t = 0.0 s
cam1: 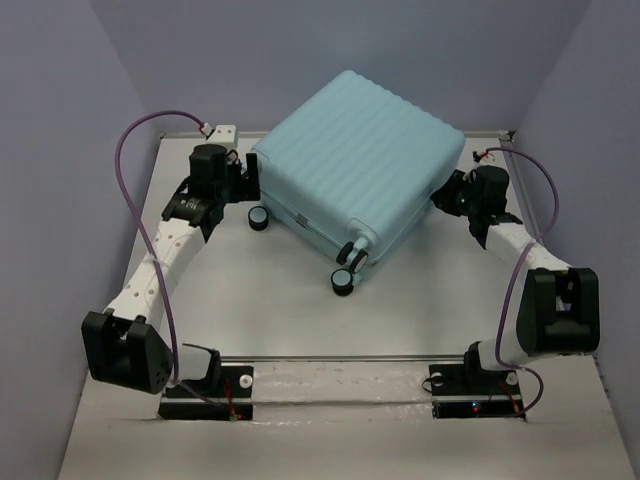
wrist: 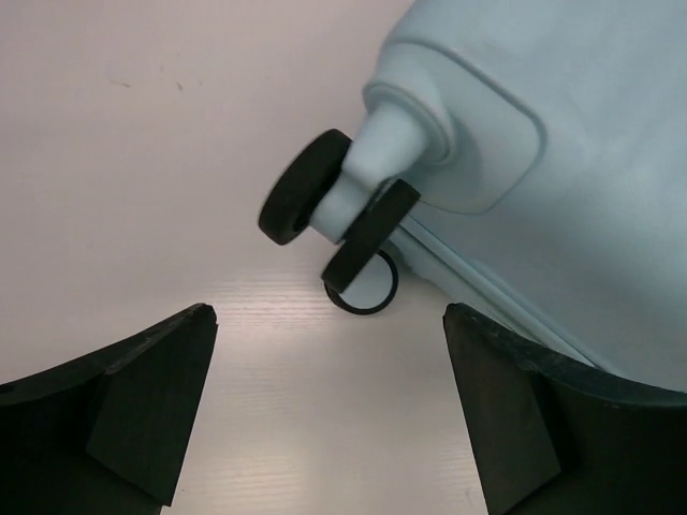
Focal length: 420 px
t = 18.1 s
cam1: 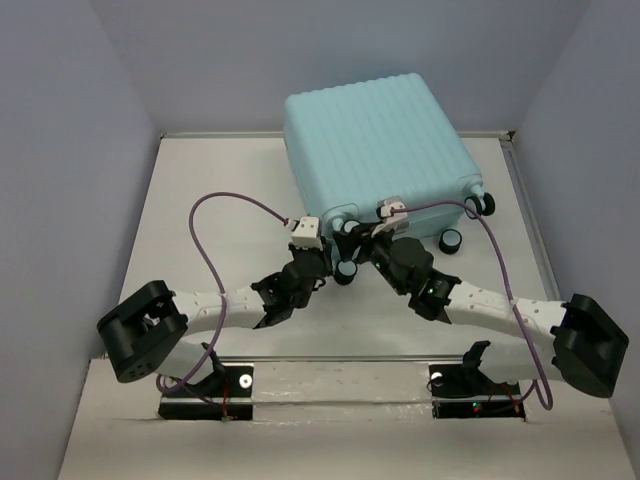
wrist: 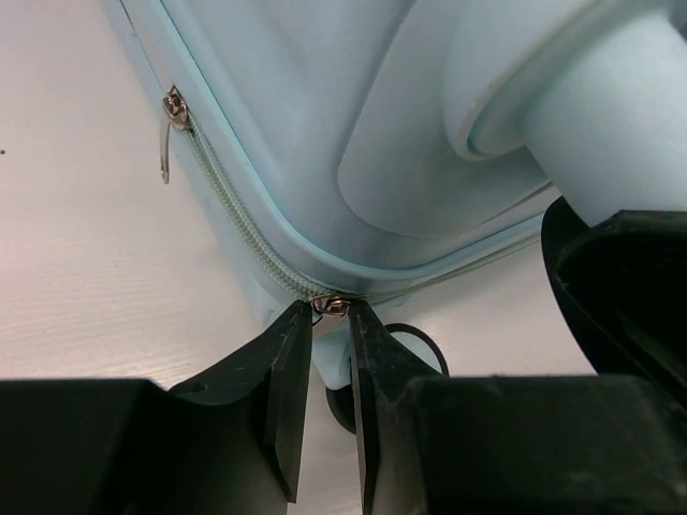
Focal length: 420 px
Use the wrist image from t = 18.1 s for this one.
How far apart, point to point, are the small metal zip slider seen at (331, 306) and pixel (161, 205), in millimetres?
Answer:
around 181 millimeters
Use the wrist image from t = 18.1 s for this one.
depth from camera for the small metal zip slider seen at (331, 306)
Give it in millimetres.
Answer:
around 136 millimeters
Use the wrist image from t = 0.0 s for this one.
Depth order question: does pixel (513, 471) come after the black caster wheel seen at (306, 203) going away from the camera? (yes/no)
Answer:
no
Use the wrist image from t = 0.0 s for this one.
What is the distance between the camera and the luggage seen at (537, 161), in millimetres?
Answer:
around 153 millimeters
